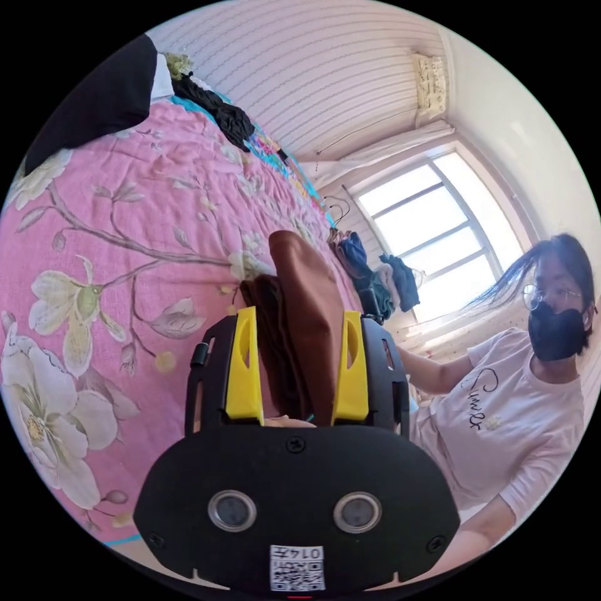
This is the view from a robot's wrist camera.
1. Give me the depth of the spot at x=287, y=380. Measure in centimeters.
The spot at x=287, y=380 sits about 19.8 centimeters away.
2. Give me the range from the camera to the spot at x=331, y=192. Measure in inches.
77.4 inches.
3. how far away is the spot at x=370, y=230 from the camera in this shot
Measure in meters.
I'd estimate 1.876 meters.
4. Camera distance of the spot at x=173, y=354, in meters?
It's roughly 0.118 meters from the lens.
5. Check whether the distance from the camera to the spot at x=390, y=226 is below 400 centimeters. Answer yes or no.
yes
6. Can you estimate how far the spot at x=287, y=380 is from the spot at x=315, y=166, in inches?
About 88.0 inches, straight-line.
